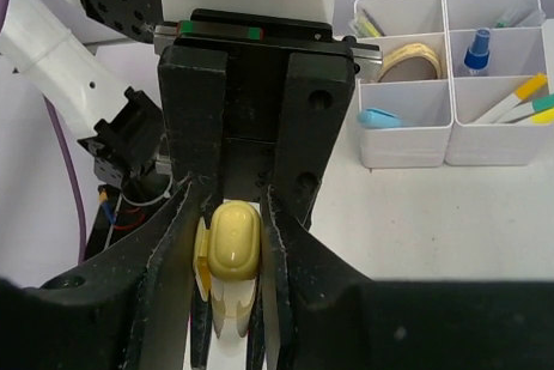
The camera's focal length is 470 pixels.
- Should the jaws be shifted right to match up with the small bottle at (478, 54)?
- Yes.
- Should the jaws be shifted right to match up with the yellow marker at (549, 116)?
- Yes.
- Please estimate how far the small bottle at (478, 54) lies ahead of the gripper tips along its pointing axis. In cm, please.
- 29.2 centimeters.
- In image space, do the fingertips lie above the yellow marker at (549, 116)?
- No.
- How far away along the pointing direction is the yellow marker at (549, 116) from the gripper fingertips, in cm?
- 23.0 centimeters.
